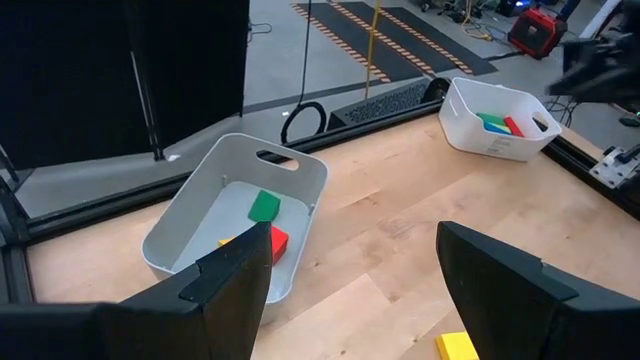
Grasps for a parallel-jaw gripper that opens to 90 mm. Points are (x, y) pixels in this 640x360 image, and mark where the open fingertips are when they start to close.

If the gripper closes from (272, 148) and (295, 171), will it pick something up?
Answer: No

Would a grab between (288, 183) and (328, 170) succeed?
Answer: Yes

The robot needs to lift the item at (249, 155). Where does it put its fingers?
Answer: [[192, 162], [223, 193]]

